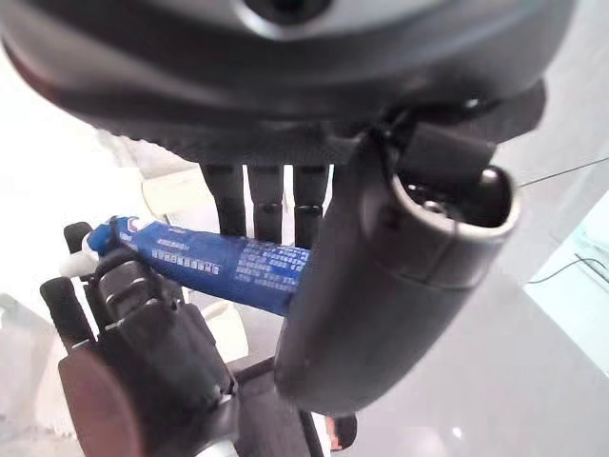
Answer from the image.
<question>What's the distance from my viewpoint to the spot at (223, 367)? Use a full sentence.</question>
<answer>From the viewpoint of this photo, the spot at (223, 367) is 144 millimeters away.</answer>
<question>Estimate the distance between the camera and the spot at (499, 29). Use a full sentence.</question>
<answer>The spot at (499, 29) lies at roughly 41 millimeters from the camera.</answer>
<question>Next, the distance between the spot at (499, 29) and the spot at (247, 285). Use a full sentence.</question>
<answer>The estimated distance from the spot at (247, 285) to the spot at (499, 29) is 103 millimeters.</answer>
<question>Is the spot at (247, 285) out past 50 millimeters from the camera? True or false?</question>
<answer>True.</answer>
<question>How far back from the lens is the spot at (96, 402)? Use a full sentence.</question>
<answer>The distance from the camera to the spot at (96, 402) is 126 millimeters.</answer>
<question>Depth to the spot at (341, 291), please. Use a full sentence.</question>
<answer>Seen from the camera, the spot at (341, 291) lies at a depth of 65 millimeters.</answer>
